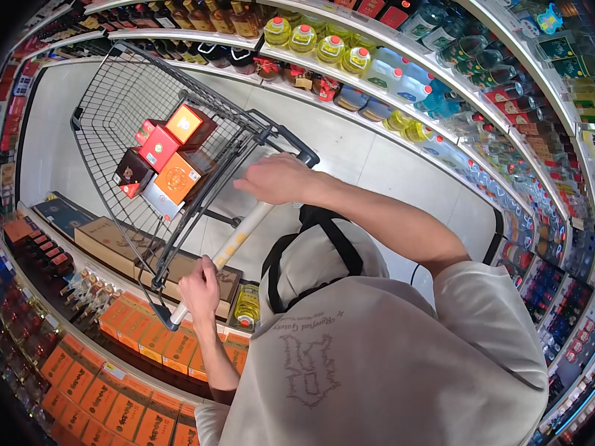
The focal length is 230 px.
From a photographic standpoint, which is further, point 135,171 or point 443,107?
point 443,107

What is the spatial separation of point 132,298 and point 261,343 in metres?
1.050

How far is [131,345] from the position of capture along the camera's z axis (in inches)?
26.52

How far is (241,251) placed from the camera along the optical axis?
1510mm

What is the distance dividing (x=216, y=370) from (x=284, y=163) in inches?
16.29

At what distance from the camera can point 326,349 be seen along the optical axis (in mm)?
257

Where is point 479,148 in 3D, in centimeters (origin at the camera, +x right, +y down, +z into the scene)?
(87.9, -36.9, 80.7)

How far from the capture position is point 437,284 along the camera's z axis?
259 millimetres

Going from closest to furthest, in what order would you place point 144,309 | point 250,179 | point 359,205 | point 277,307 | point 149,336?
point 359,205 < point 250,179 < point 277,307 < point 149,336 < point 144,309

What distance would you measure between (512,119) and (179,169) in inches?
44.41

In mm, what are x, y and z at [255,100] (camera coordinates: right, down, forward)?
(-253, -705, 1172)

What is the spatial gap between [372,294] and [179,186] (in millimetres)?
577

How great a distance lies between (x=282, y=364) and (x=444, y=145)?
1.223 meters

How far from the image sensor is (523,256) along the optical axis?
109.5 centimetres

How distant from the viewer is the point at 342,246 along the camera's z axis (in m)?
0.461

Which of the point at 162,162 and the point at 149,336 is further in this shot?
the point at 149,336

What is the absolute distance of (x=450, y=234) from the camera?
28.0cm

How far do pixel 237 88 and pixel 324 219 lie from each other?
3.429 feet

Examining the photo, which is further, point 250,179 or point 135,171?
point 135,171

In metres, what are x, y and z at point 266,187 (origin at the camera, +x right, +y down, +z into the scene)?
(-0.046, -0.052, 0.330)

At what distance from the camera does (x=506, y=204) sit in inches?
45.00

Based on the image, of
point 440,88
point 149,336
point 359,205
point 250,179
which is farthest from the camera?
point 149,336

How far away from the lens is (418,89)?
65.5 centimetres
